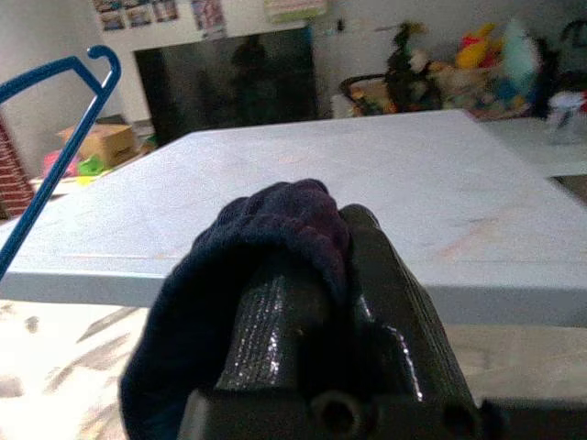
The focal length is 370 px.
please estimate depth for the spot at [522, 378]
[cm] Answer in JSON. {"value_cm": 98.6}
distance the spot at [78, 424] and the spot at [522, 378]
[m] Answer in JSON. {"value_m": 1.228}
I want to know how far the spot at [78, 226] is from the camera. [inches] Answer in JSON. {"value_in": 19.3}
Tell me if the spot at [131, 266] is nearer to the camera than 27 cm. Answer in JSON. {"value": false}
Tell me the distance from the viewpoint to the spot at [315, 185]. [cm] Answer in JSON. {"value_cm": 8.3}
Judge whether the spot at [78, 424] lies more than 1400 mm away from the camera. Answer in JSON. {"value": false}
